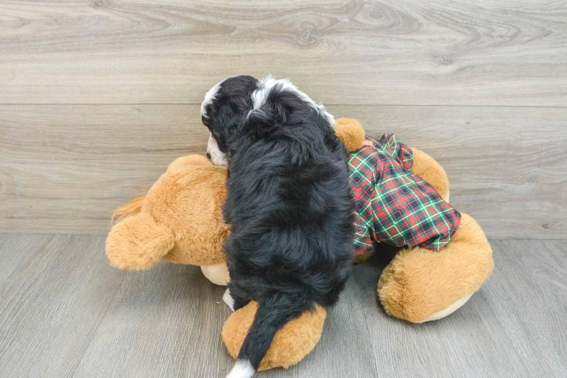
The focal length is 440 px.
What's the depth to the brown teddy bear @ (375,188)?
about 0.651 m

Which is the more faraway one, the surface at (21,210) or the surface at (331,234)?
the surface at (21,210)

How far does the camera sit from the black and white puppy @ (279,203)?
about 0.545 m

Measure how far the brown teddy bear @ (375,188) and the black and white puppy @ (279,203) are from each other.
about 0.177 m

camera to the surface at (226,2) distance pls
about 0.692 m

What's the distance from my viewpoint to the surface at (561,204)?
about 0.823 m

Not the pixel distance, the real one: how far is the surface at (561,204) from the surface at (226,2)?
about 0.695 m

